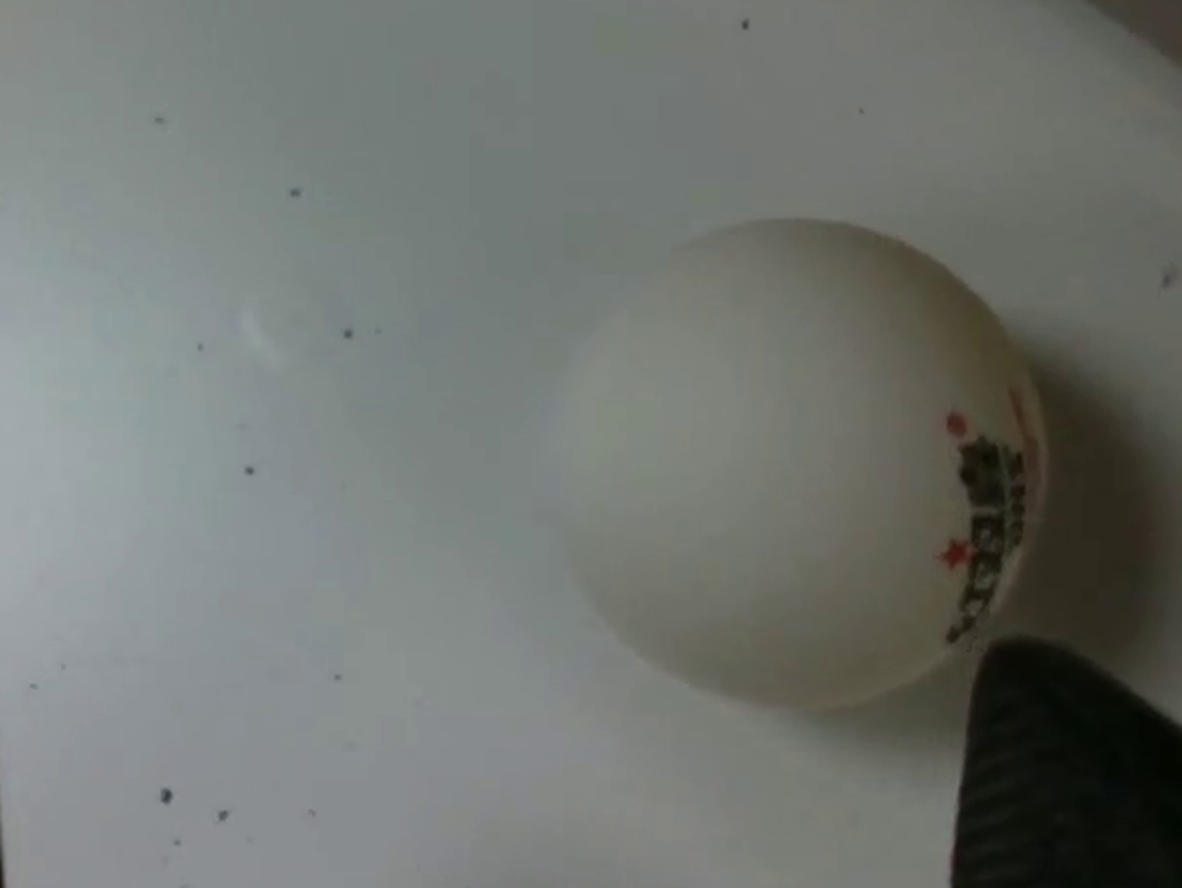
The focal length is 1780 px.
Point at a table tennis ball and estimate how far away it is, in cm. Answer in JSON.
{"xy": [800, 460], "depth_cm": 13.7}
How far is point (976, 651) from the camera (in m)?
0.167
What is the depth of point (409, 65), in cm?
19.4
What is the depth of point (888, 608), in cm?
13.7
